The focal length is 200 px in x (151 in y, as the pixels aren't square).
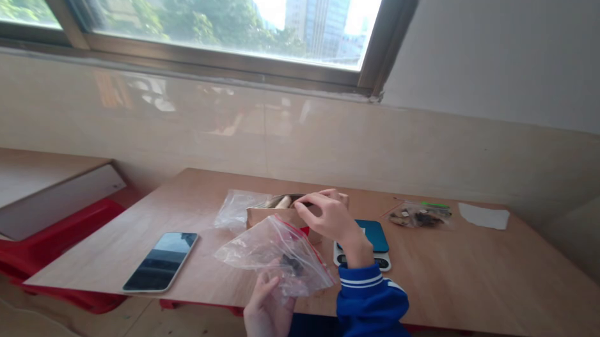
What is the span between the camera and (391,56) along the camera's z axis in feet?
1.69

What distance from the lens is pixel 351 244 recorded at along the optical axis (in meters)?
0.26

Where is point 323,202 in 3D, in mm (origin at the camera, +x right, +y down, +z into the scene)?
(36, 68, 296)

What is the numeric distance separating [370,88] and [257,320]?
65.8 centimetres

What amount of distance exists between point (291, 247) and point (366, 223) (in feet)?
1.08

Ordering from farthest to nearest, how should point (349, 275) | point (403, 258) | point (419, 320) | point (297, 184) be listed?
point (297, 184) > point (403, 258) > point (419, 320) > point (349, 275)

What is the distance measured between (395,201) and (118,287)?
0.74 meters

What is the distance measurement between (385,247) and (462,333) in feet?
2.60

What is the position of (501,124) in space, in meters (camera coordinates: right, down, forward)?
(0.574, -0.165, 0.568)

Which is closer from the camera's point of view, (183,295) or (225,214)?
(183,295)

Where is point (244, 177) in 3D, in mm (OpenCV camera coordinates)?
(-204, 50, 782)

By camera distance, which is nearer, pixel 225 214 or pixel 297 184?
pixel 225 214

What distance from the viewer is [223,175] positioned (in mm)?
780

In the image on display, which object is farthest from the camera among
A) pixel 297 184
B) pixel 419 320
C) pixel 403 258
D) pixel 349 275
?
pixel 297 184

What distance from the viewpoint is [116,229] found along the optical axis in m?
0.49

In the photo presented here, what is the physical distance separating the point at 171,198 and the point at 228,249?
0.47m

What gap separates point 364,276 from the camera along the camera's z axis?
0.24 metres

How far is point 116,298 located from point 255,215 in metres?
0.98

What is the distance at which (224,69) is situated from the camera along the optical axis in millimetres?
604

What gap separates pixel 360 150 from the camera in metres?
0.68

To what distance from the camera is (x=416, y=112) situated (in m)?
0.58

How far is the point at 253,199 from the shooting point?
0.54m

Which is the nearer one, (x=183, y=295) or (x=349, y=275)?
(x=349, y=275)
